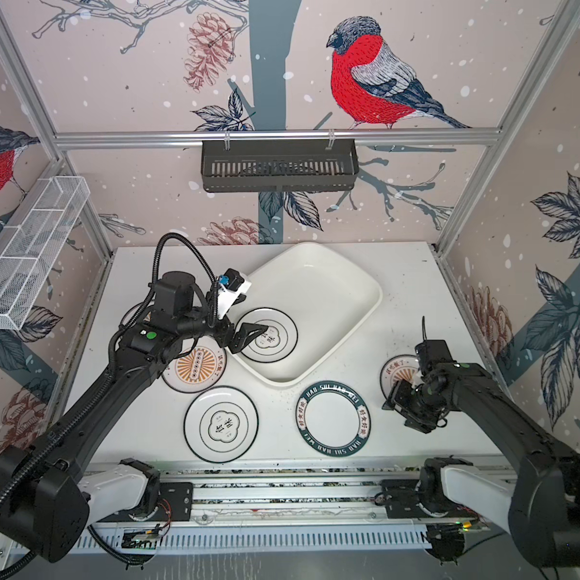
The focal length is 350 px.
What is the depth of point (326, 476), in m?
0.809
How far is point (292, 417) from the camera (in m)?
0.861
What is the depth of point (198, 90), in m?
0.881
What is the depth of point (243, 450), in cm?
80.5
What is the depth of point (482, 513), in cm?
54.0
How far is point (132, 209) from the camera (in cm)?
114.3
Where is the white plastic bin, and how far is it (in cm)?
(330, 300), 109.4 cm
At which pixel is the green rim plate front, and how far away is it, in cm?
(333, 418), 86.1 cm
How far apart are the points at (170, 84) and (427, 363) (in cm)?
87.6
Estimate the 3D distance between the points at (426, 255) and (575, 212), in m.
0.512
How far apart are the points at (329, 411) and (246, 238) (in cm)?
64.6
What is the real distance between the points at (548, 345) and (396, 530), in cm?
53.4
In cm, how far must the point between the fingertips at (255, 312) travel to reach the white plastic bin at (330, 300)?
41.8
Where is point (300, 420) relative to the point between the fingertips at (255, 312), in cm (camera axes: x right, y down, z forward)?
10.9, 27.1, 10.3
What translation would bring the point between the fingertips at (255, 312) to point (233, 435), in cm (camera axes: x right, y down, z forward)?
-5.2, 30.1, 9.0
